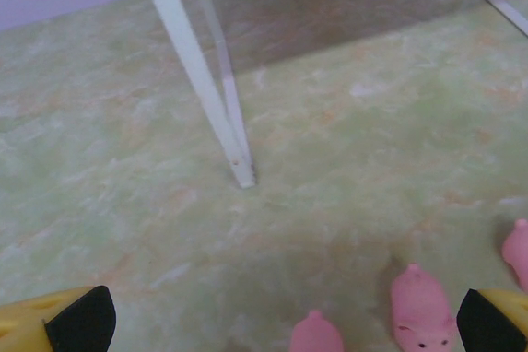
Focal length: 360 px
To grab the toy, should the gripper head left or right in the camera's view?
Right.
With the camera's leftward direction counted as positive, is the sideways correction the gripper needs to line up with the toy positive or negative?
Negative.
